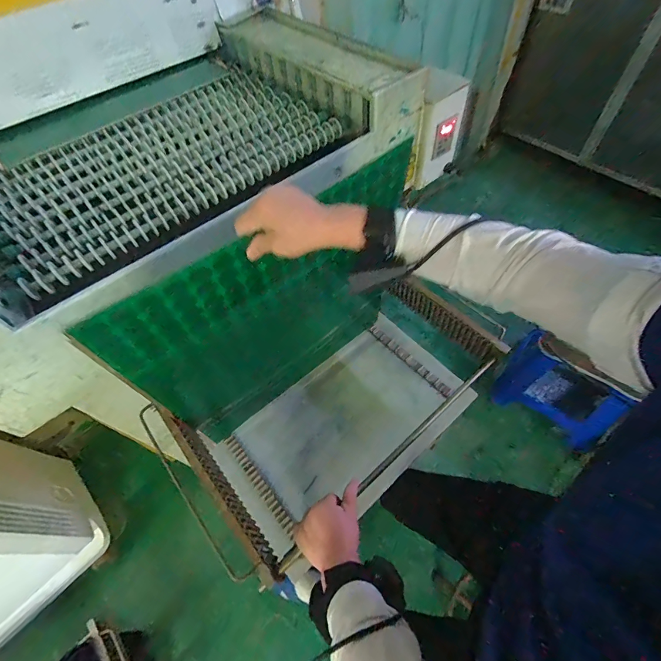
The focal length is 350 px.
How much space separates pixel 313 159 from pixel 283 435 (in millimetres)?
651

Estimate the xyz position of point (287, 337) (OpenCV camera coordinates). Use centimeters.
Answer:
(-11.2, 1.9, 93.4)

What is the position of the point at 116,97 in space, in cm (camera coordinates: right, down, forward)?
(-55.3, -60.2, 91.7)

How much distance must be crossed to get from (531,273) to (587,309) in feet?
0.21

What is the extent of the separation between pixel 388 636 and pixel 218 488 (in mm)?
367

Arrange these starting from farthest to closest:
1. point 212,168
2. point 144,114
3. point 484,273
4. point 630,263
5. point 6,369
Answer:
point 144,114 → point 212,168 → point 6,369 → point 484,273 → point 630,263

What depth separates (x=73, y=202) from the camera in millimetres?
677

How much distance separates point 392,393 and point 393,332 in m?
0.19

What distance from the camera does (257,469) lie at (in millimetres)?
859

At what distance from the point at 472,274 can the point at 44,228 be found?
0.72 m

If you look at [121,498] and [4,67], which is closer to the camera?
[4,67]

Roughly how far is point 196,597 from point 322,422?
98.2 centimetres

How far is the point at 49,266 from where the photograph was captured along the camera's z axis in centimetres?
57.4

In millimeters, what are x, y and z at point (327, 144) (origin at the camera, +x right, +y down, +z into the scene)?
(-7, -402, 764)

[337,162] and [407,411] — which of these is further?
[407,411]

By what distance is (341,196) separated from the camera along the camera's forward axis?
0.55 m

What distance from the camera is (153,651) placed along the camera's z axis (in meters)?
1.07

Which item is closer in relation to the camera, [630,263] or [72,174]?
[630,263]

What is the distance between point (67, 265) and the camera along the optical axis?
22.62 inches

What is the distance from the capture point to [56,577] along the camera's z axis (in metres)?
1.20

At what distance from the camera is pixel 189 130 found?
80.1 cm

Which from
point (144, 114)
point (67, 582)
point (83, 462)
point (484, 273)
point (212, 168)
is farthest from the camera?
point (83, 462)

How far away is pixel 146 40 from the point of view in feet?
2.86
